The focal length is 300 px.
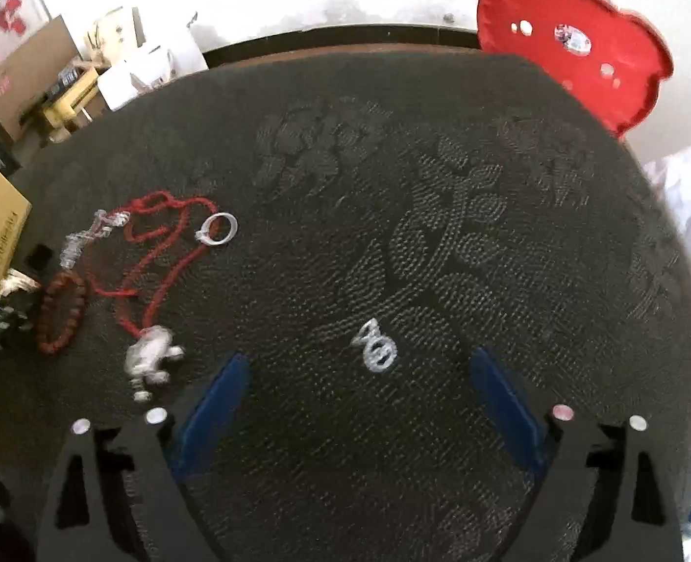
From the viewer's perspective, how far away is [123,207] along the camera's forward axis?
173 millimetres

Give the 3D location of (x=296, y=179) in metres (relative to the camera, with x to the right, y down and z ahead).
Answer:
(-0.028, -0.057, 0.160)

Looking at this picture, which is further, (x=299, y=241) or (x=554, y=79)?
(x=554, y=79)

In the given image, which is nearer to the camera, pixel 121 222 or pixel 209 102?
pixel 121 222

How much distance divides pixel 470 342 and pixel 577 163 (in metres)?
0.155

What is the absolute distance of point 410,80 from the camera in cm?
19.5

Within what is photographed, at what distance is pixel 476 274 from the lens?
0.417 ft

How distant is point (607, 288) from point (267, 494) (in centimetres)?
19.3

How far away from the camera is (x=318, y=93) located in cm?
19.6

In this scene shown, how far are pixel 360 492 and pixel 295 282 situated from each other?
0.095 meters

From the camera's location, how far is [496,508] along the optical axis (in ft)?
0.281

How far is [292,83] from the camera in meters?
0.207

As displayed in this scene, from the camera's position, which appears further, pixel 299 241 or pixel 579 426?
pixel 299 241

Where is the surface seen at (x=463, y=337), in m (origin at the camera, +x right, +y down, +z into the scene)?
(0.049, 0.024, 0.117)

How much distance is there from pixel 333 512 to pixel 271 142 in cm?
20.3

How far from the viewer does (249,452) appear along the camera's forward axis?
10.7 centimetres

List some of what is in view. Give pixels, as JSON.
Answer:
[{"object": "small silver rings", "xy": [376, 342]}, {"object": "red tray", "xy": [569, 43]}]

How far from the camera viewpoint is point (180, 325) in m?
0.132
